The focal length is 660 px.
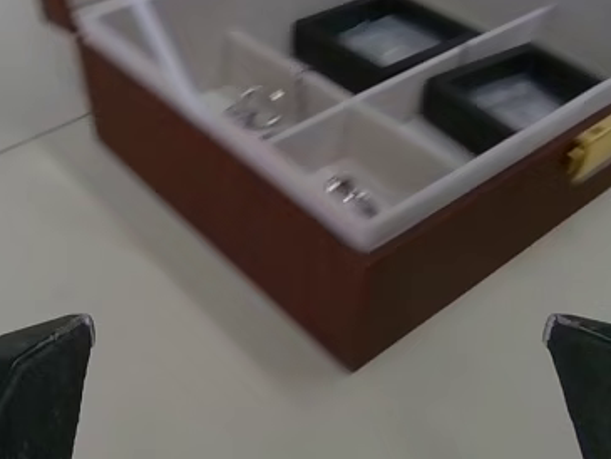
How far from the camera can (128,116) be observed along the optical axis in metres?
0.266

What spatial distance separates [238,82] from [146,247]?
106 mm

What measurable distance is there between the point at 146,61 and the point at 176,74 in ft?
0.047

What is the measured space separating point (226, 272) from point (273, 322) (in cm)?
2.9

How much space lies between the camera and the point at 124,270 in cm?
24.3

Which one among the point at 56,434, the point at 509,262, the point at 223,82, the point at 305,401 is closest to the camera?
the point at 56,434

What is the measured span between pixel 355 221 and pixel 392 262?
1.7 cm

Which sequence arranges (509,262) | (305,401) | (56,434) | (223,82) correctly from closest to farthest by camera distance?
(56,434) → (305,401) → (509,262) → (223,82)

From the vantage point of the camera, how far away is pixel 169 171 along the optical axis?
257 millimetres

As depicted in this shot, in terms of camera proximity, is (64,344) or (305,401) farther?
(305,401)

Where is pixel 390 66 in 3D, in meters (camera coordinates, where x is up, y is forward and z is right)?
(0.073, 0.307, 0.038)

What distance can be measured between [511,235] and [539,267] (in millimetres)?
21

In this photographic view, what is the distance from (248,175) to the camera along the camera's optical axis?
0.701 ft

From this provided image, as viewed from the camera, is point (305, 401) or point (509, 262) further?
point (509, 262)

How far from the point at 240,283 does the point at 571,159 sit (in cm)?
12.4

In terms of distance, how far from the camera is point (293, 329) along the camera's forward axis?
0.227 metres

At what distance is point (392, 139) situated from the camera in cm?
26.3

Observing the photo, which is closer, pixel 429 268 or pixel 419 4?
pixel 429 268

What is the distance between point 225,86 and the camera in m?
0.323

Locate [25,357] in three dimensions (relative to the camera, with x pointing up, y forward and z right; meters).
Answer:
(-0.015, 0.073, -0.032)

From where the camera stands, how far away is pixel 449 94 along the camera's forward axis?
293 mm

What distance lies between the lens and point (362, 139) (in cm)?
27.6

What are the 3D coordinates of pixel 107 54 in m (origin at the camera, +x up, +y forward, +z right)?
(0.068, 0.259, -0.078)
